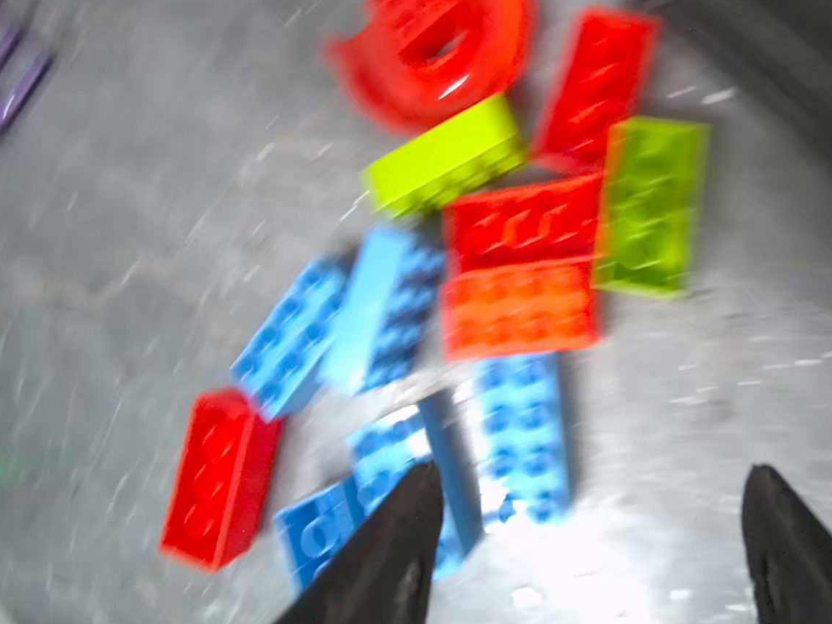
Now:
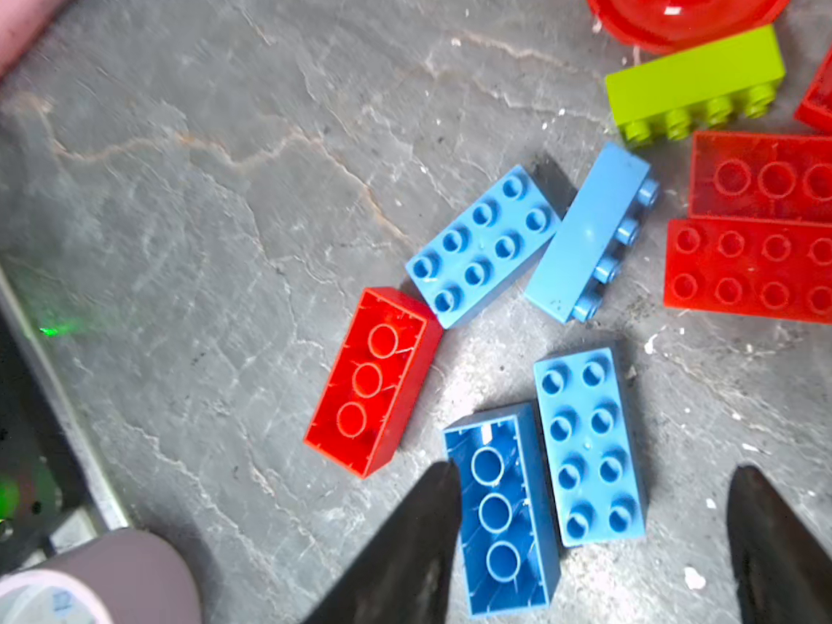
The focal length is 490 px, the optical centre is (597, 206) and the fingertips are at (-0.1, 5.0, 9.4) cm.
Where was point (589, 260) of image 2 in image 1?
[368, 334]
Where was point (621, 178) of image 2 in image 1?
[391, 254]
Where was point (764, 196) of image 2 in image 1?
[515, 245]
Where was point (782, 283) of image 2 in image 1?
[541, 319]
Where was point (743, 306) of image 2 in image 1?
[513, 346]
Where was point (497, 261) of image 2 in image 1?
[307, 347]
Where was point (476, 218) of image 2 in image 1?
[284, 313]
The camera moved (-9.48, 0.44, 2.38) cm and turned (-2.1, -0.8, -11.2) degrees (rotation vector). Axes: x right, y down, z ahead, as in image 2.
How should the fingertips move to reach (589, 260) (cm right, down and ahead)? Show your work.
Same point in image 1: (368, 334)
Lens distortion: small
Without the rotation = (368, 334) rotated by (2.1, 0.8, 11.2) degrees = (359, 269)
Shift in x = 359 - 589 = -230 px
Pixels from centre = 359 - 597 = -238 px
Depth = (focal length · move right - pixels from centre · move ahead) / shift = (490 · (-9.48) - (-238) · 2.38) / (-230) = (-4645.2 - (-566.44)) / (-230) = -4078.76 / (-230) = 17.7 cm
Right of the camera ≈ -0.3 cm
Down from the camera ≈ 1.8 cm
Offset = (right, down, depth) - fingertips = (-0.3, 1.8, 17.7) - (-0.1, 5.0, 9.4) = (-0.2, -3.2, 8.3) cm
Between the fingers? no
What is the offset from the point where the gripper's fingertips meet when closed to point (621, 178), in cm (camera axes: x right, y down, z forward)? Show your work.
Same point in image 1: (391, 254)
Lens distortion: small
Without the rotation = (391, 254) rotated by (2.1, 0.8, 11.2) degrees = (396, 196)
Shift in x = 396 - 621 = -225 px
Pixels from centre = 396 - 597 = -201 px
Depth = (focal length · move right - pixels from centre · move ahead) / shift = (490 · (-9.48) - (-201) · 2.38) / (-225) = (-4645.2 - (-478.38)) / (-225) = -4166.82 / (-225) = 18.5 cm
Right of the camera = (x - centre x) · depth / focal length = (621 - 597) · 18.5 / 490 = 0.9 cm
Down from the camera = (y - centre y) · depth / focal length = (178 - 206) · 18.5 / 490 = -1.1 cm
Offset = (right, down, depth) - fingertips = (0.9, -1.1, 18.5) - (-0.1, 5.0, 9.4) = (1.0, -6.1, 9.1) cm
Between the fingers? no
